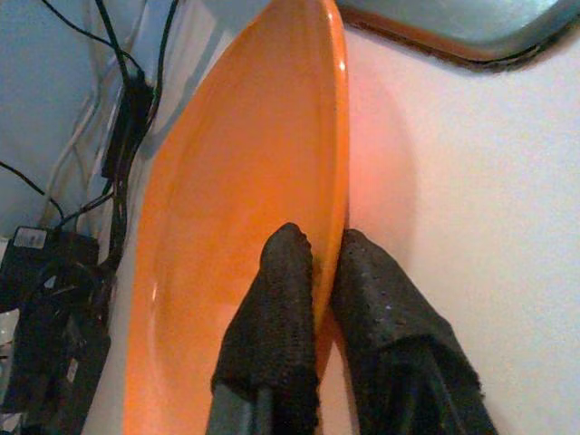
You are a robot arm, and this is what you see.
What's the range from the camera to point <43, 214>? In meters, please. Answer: 0.543
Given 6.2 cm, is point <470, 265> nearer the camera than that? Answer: nope
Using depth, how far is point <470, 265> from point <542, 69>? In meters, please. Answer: 0.046
